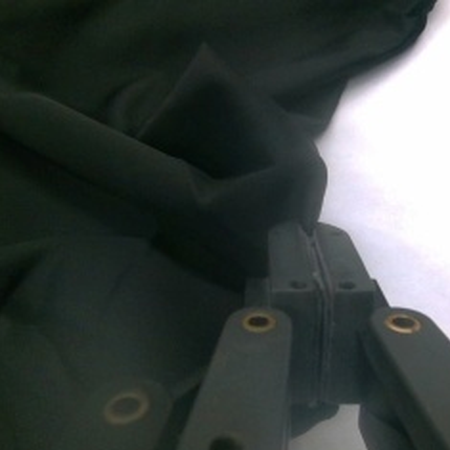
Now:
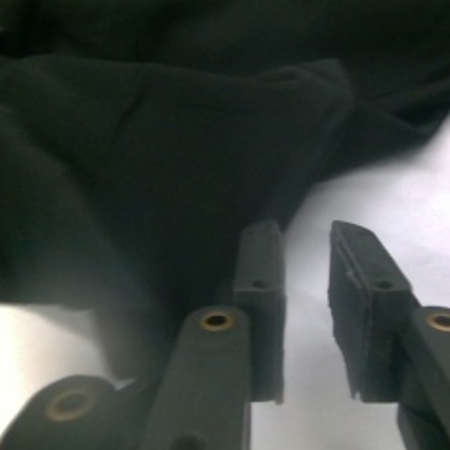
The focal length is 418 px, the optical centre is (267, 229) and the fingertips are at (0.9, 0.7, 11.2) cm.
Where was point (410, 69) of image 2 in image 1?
[303, 42]
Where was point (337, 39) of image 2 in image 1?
[231, 17]
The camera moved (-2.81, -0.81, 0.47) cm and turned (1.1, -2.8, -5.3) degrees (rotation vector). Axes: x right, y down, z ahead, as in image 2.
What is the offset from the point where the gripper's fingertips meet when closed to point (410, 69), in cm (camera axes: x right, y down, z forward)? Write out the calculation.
Same point in image 1: (303, 42)
Lens distortion: small
Corrected for the turn = (303, 42) rotated by (-1.1, 2.8, 5.3) degrees = (340, 55)
Shift in x = 340 − 410 = -70 px
Pixels from centre = 340 − 267 = 73 px
Depth = (focal length × move right − pixels from centre × move ahead) ÷ shift = (418 × (-2.81) − 73 × 0.47) ÷ (-70) = (-1174.58 − 34.31) ÷ (-70) = -1208.89 ÷ (-70) = 17.3 cm
Right of the camera = (x − centre x) × depth ÷ focal length = (410 − 267) × 17.3 ÷ 418 = 5.9 cm
Down from the camera = (y − centre y) × depth ÷ focal length = (69 − 229) × 17.3 ÷ 418 = -6.6 cm
From the fingertips = (right, down, depth) − fingertips = (5.9, -6.6, 17.3) − (0.9, 0.7, 11.2) = (5.0, -7.3, 6.1) cm
Between the fingers? no
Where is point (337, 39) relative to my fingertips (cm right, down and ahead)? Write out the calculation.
Same point in image 1: (231, 17)
Lens distortion: small
Corrected for the turn = (231, 17) rotated by (-1.1, 2.8, 5.3) degrees = (271, 26)
Shift in x = 271 − 337 = -66 px
Pixels from centre = 271 − 267 = 4 px
Depth = (focal length × move right − pixels from centre × move ahead) ÷ shift = (418 × (-2.81) − 4 × 0.47) ÷ (-66) = (-1174.58 − 1.88) ÷ (-66) = -1176.46 ÷ (-66) = 17.8 cm
Right of the camera = (x − centre x) × depth ÷ focal length = (337 − 267) × 17.8 ÷ 418 = 3.0 cm
Down from the camera = (y − centre y) × depth ÷ focal length = (39 − 229) × 17.8 ÷ 418 = -8.1 cm
From the fingertips = (right, down, depth) − fingertips = (3.0, -8.1, 17.8) − (0.9, 0.7, 11.2) = (2.1, -8.8, 6.6) cm
Between the fingers? no
